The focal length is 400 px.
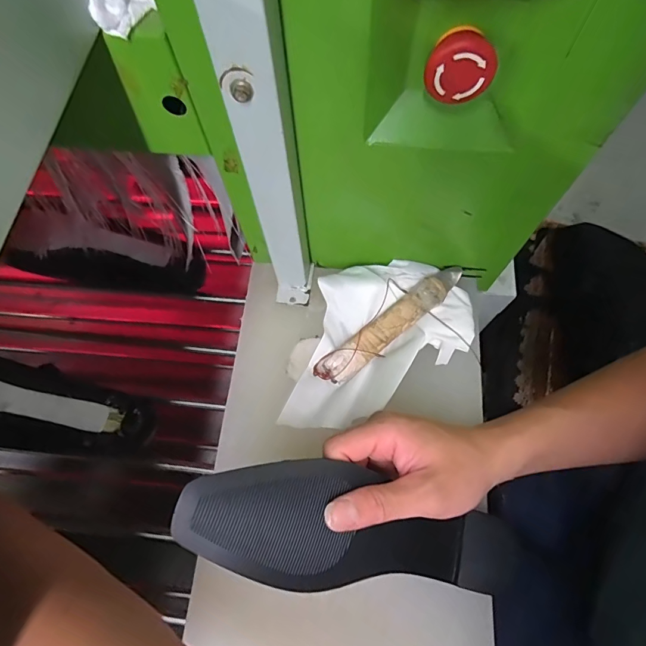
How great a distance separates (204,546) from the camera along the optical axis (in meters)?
0.246

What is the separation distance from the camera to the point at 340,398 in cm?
37.4

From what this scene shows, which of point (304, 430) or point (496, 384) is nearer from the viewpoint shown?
point (304, 430)

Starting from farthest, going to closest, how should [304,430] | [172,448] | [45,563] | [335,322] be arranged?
[172,448]
[335,322]
[304,430]
[45,563]

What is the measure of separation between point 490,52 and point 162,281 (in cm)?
39.2

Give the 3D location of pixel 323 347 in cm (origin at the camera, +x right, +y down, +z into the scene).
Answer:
(0.0, 2.4, 39.5)

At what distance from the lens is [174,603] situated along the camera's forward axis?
39.4 centimetres

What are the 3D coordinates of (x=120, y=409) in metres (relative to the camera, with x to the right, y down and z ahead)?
(-0.204, 0.086, 0.404)

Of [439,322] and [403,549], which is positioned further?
[439,322]

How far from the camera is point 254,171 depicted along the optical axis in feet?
0.870

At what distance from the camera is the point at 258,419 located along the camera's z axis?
1.215 feet

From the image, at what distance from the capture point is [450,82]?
9.00 inches

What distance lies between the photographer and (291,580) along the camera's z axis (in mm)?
261

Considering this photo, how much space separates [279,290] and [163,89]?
8.29 inches

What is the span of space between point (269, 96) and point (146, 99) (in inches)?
3.81

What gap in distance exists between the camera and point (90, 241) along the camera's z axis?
0.451 m

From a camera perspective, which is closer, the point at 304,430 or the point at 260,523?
the point at 260,523

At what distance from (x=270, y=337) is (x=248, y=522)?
0.621 ft

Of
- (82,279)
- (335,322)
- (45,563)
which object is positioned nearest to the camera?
(45,563)

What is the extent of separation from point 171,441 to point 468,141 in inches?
22.01

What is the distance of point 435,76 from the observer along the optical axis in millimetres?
227

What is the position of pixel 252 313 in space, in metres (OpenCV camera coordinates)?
(-0.072, -0.010, 0.414)

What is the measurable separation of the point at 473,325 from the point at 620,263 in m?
0.384
